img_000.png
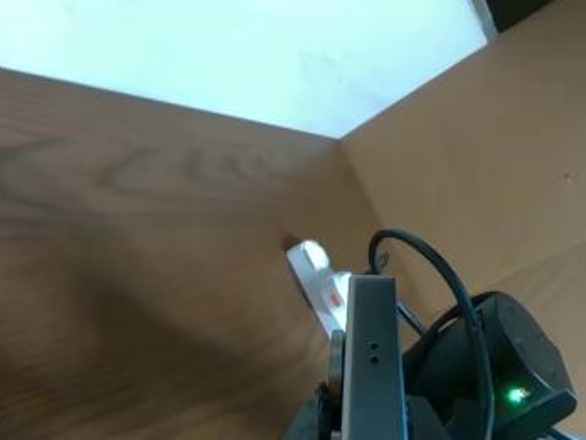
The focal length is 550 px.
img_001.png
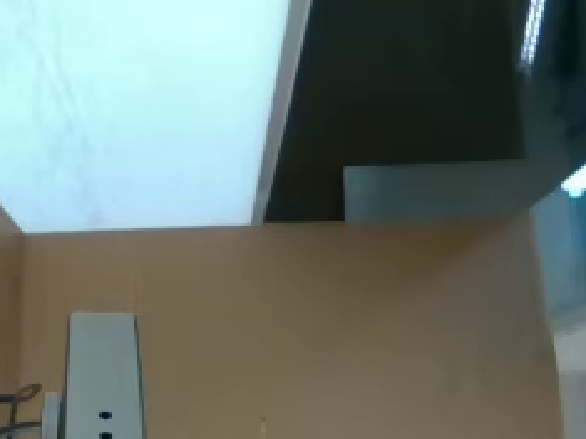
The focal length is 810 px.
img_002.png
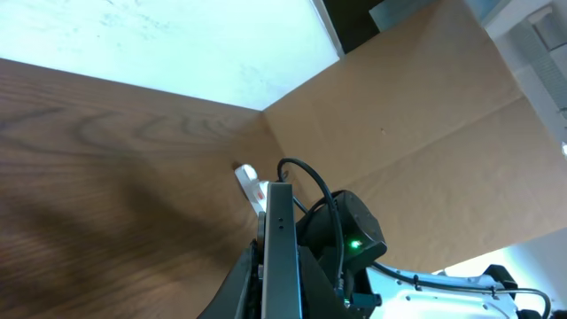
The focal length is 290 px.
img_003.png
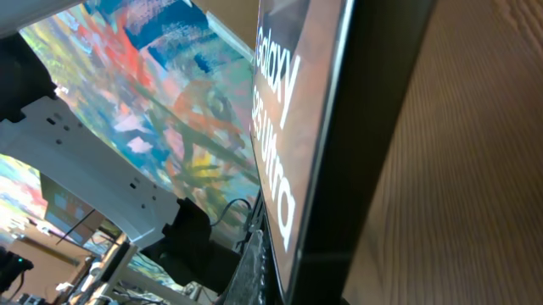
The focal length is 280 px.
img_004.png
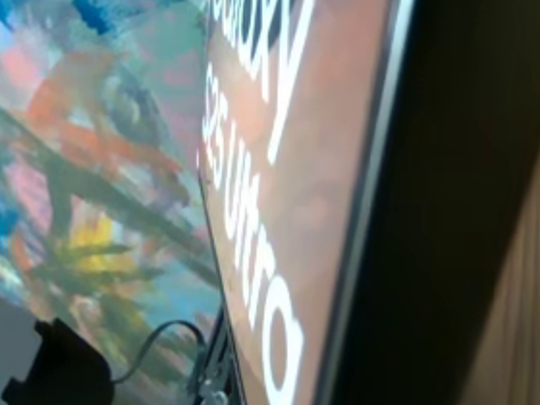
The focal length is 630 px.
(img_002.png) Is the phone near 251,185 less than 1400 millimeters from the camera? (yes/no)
Yes
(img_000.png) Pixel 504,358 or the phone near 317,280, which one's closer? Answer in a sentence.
Pixel 504,358 is closer to the camera.
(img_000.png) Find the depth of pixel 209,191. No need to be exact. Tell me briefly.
Roughly 665 millimeters from the viewpoint.
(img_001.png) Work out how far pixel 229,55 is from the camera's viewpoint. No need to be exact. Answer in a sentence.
I'd say 740 millimeters.
